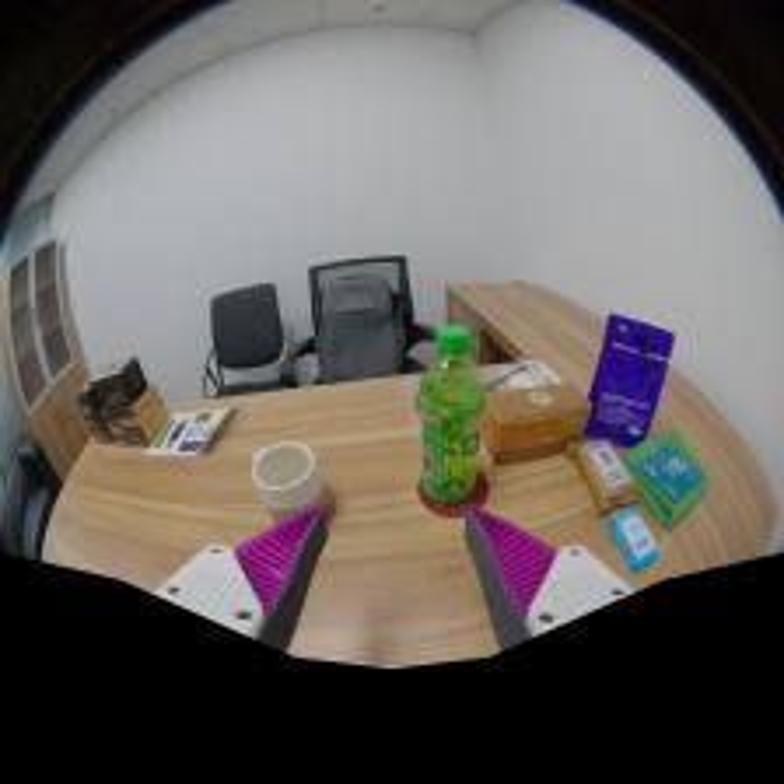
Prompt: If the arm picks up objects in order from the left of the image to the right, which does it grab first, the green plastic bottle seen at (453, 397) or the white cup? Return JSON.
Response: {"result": "the white cup"}

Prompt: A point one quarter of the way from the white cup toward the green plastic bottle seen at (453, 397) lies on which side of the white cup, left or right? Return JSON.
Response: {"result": "right"}

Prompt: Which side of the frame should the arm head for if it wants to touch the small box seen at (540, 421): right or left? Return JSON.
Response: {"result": "right"}

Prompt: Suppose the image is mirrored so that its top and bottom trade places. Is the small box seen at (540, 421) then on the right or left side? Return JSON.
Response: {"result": "right"}

